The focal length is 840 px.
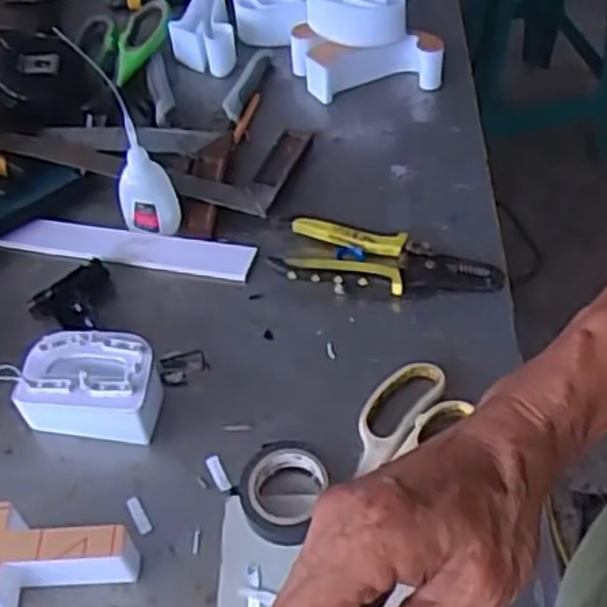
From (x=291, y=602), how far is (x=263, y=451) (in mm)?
244

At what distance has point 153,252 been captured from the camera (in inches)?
25.80

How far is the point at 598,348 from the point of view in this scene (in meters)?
0.347

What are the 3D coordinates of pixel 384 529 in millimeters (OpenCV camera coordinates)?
(28, 76, 290)

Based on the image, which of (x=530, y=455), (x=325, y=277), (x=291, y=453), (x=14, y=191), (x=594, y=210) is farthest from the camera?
(x=594, y=210)

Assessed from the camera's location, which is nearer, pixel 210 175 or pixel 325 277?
pixel 325 277

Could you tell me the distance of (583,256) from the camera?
5.307 ft

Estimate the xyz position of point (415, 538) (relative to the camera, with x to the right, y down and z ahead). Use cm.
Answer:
(3.8, 8.0, 29.2)

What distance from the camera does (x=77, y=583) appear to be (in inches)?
20.25

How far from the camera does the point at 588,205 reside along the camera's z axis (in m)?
1.683

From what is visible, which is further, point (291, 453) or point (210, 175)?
point (210, 175)

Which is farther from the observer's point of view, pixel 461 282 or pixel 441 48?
pixel 441 48

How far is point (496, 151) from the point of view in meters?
1.667

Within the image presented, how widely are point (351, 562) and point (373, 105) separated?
55.6 centimetres

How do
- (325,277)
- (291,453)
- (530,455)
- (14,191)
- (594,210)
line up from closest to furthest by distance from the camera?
(530,455), (291,453), (325,277), (14,191), (594,210)

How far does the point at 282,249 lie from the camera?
2.170 feet

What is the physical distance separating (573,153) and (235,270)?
1.273 m

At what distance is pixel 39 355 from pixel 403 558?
0.339 metres

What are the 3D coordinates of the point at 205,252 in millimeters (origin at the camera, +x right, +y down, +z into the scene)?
(-76, -40, 655)

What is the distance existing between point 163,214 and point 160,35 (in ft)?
0.771

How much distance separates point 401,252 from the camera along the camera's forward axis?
0.640 m

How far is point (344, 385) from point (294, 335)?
56 millimetres

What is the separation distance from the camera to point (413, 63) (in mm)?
767
